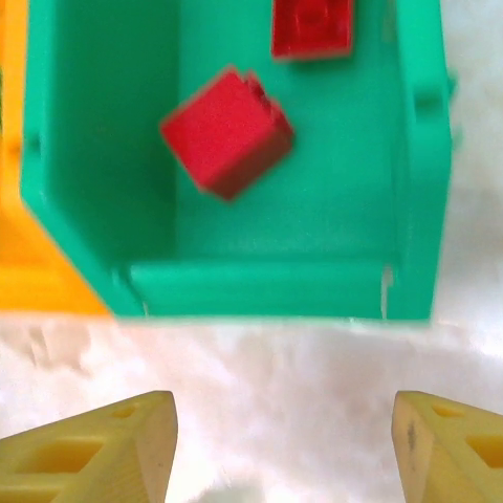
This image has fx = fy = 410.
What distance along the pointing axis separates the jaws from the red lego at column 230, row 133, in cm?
9.0 cm

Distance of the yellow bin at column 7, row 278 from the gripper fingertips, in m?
0.137 m

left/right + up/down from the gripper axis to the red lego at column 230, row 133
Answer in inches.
0.8 in left, 1.8 in up

